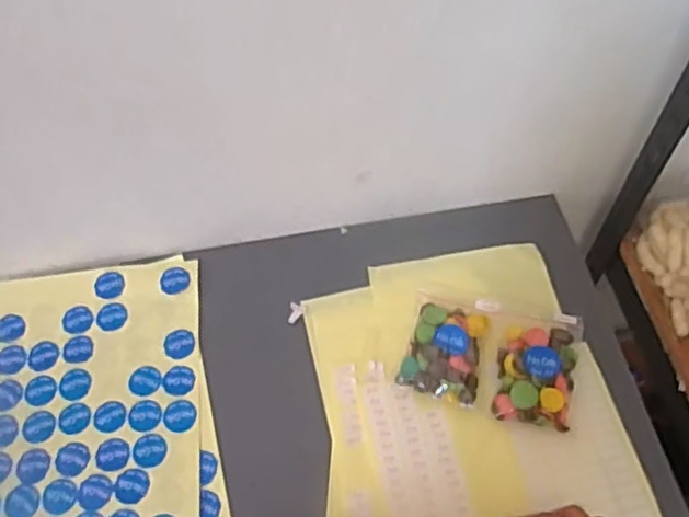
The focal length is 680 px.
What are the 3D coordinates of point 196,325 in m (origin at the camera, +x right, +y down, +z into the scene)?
(-0.134, 0.061, 0.617)

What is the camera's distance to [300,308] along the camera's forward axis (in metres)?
0.624

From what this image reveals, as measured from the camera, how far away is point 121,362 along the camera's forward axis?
1.969 ft

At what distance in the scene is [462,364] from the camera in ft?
1.856

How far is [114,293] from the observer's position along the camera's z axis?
632 mm

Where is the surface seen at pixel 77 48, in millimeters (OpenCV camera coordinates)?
(-177, -139, 447)

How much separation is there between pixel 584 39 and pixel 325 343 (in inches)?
12.64

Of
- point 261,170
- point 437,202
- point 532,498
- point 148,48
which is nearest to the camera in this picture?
point 148,48

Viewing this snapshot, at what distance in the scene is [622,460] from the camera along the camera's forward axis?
541mm

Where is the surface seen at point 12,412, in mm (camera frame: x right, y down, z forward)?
(-283, 131, 575)

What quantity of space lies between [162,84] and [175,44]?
3.6cm

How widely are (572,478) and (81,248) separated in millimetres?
468

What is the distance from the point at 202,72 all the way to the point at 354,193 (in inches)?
8.05

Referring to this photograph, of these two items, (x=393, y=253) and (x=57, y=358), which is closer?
(x=57, y=358)

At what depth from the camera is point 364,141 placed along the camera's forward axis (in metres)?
0.577

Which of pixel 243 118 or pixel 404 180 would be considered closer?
pixel 243 118

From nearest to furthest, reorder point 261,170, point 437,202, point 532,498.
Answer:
1. point 532,498
2. point 261,170
3. point 437,202

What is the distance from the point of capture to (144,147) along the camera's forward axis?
1.755ft

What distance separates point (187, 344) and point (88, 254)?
0.132m

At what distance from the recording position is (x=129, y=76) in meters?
0.471

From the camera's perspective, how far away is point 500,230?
2.248 feet

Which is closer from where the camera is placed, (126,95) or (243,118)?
(126,95)

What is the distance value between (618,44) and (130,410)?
1.616 ft
